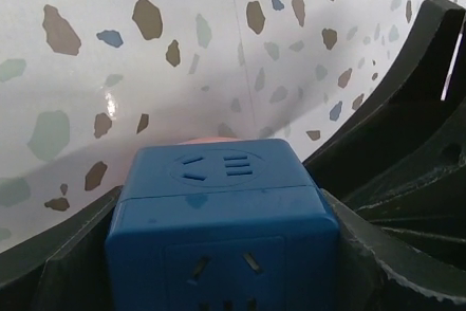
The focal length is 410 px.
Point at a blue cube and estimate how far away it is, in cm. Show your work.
Pixel: (221, 245)
Edge pixels: (108, 259), (334, 259)
Size in the image = 334 - 108 = 226 px
True size ~ 5.6 cm
Distance = focal length * true size / size in the image = 410 * 5.6 / 226 = 10.2 cm
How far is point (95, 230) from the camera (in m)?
0.106
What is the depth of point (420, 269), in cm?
7.8
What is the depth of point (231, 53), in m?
0.228
